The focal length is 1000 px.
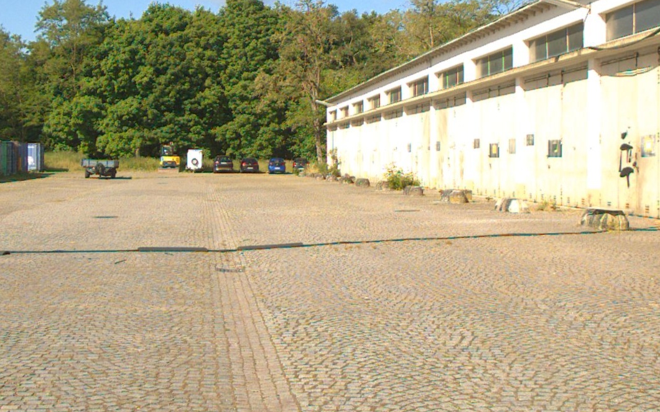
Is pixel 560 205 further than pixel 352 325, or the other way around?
pixel 560 205

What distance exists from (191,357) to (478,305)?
11.6 feet

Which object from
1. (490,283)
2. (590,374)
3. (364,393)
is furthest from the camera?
(490,283)

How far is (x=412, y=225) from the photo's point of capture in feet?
70.3

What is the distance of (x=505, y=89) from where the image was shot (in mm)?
33874

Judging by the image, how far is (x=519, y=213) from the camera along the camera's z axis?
24279 millimetres

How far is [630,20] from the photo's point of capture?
79.7ft

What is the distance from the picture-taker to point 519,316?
9.70 m

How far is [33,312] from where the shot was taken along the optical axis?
32.6 feet

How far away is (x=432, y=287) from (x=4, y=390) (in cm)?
635

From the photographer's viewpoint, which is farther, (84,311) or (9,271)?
(9,271)

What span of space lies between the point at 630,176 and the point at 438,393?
62.0 ft

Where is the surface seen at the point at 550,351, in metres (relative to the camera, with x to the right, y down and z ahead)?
(1.71, 1.08, 8.04)

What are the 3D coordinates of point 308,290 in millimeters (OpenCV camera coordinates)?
(-263, 959, 12061)

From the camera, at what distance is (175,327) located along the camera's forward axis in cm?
934

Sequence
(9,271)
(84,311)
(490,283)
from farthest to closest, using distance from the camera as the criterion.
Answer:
1. (9,271)
2. (490,283)
3. (84,311)

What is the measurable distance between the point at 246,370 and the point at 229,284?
545cm

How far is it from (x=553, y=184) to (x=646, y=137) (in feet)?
20.2

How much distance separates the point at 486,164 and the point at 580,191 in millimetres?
9173

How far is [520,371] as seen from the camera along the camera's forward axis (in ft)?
24.1

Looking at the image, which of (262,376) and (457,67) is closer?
(262,376)

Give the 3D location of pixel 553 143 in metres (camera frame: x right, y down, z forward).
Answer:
(6.45, -1.74, 29.43)

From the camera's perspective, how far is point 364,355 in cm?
809
